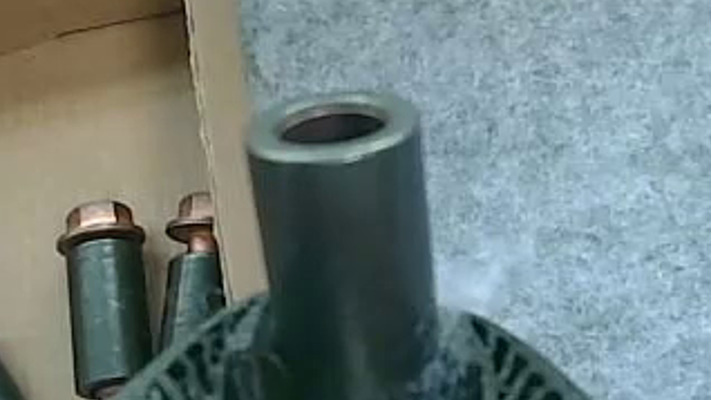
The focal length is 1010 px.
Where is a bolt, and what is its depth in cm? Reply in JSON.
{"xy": [193, 226], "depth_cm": 23.2}
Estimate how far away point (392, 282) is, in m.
0.105
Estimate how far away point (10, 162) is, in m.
0.265
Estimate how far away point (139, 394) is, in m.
0.104
